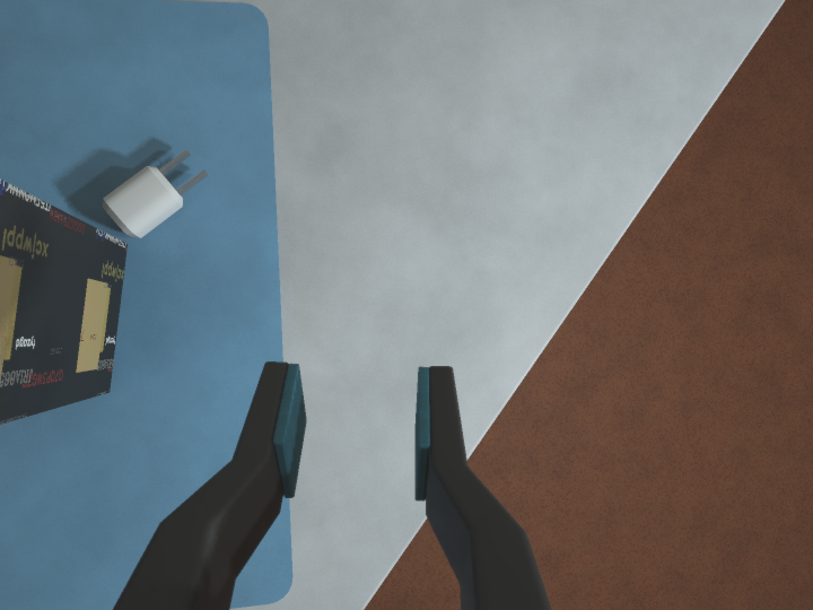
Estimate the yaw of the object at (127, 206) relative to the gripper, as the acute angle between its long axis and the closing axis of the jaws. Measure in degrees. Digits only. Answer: 42
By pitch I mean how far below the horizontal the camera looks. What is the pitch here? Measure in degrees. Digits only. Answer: 80
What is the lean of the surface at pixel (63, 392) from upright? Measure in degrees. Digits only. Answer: 0
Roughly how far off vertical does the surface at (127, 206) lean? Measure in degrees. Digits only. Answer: 90
